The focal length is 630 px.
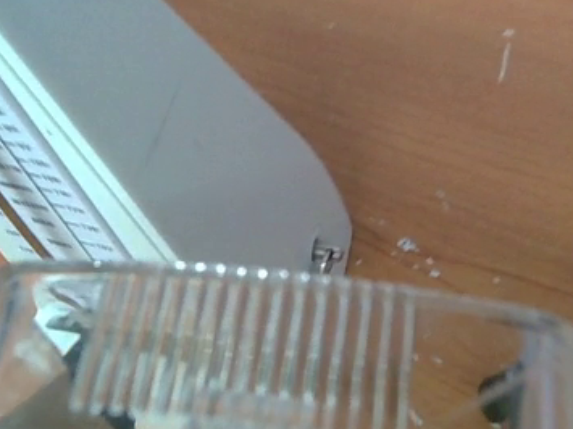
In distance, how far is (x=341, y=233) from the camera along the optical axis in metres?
0.253

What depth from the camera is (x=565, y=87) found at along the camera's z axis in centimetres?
27.9

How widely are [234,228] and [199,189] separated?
0.068ft

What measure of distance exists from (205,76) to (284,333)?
0.358 ft

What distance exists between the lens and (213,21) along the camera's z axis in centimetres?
34.9

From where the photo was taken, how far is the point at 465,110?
0.285 m

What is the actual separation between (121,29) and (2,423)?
0.293 ft

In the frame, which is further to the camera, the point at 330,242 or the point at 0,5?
the point at 330,242

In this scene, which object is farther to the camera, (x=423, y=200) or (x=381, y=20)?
(x=381, y=20)

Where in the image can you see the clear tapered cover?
(262, 400)

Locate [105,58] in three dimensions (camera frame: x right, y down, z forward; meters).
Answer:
(-0.036, -0.032, 0.127)

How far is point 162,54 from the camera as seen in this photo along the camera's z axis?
0.142 meters

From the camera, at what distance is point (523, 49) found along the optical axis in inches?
11.57

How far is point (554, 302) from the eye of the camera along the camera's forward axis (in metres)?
0.238

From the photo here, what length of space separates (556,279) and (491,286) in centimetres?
2.5

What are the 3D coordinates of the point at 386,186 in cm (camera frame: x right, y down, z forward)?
(4.4, -1.3, 27.7)

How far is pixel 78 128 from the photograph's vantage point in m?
0.123

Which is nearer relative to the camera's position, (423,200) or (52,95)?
(52,95)
